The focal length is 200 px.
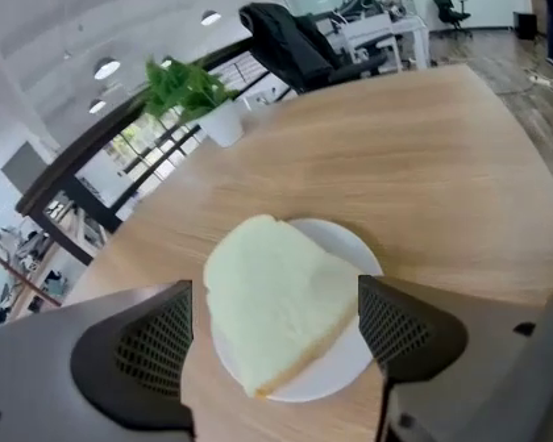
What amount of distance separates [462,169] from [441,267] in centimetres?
12.0

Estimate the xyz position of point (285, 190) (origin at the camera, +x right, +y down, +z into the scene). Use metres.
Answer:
(0.012, -0.045, 0.285)

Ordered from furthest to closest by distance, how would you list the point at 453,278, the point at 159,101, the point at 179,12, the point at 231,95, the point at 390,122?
the point at 179,12, the point at 231,95, the point at 159,101, the point at 390,122, the point at 453,278

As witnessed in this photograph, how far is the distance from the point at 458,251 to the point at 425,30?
1749 mm

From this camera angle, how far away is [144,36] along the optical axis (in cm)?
385.0

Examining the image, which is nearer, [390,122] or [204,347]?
[204,347]

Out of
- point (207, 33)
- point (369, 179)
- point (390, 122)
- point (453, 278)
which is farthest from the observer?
point (207, 33)

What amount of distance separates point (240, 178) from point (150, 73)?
32.3 centimetres

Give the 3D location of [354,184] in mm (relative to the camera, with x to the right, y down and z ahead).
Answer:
(95, -42, 228)

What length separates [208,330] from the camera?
0.197m

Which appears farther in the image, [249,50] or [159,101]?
[249,50]

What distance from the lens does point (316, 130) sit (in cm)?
34.9

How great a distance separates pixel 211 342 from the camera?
0.187 meters

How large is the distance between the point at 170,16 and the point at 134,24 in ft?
3.973

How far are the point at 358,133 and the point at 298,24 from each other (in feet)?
3.745

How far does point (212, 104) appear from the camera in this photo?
40.8 cm

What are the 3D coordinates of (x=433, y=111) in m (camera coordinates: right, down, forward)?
(0.248, -0.162, 0.229)

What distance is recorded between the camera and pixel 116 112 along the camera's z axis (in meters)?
0.515

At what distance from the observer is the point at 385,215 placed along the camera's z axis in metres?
0.186

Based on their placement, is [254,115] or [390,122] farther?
[254,115]

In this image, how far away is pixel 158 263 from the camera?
31.4cm

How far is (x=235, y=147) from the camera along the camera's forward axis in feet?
1.567

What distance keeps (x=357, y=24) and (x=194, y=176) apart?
5.125ft
